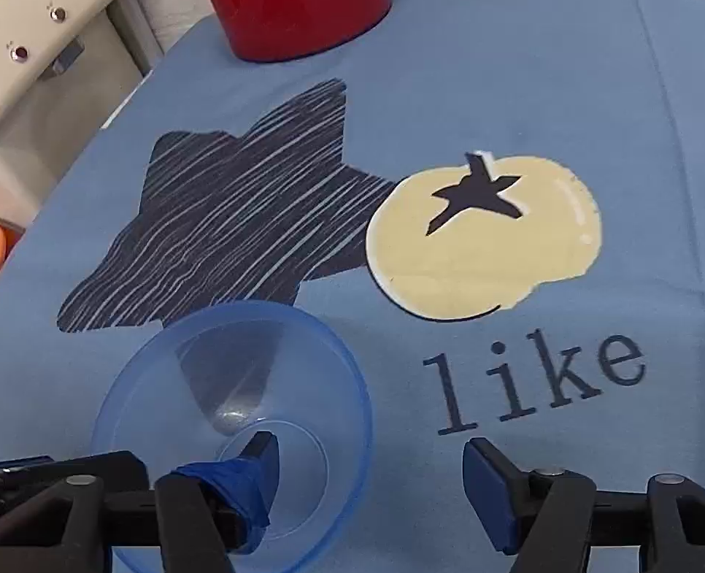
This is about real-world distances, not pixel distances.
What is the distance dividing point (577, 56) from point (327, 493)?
0.941ft

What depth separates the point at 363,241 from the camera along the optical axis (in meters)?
0.25

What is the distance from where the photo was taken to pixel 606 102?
26.7 cm

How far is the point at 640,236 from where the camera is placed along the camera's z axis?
8.33 inches

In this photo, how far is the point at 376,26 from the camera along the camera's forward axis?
0.38m

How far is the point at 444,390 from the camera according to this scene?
0.644ft

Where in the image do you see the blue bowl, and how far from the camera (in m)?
(297, 348), 0.187 m

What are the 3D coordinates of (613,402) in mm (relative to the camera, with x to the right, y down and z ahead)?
(93, 41, 175)

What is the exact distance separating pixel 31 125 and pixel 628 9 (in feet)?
1.71

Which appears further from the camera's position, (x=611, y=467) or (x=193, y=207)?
(x=193, y=207)

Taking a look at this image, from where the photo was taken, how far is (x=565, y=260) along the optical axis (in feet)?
0.71

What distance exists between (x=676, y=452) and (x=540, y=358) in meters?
0.06

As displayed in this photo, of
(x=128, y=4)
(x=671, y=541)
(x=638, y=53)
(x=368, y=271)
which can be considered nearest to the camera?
(x=671, y=541)

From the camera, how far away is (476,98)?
29.3cm

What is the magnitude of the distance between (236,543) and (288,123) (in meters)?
0.27

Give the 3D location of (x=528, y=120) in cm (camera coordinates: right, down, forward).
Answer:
(9.3, -9.0, 27.2)

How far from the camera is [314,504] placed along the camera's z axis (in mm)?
183
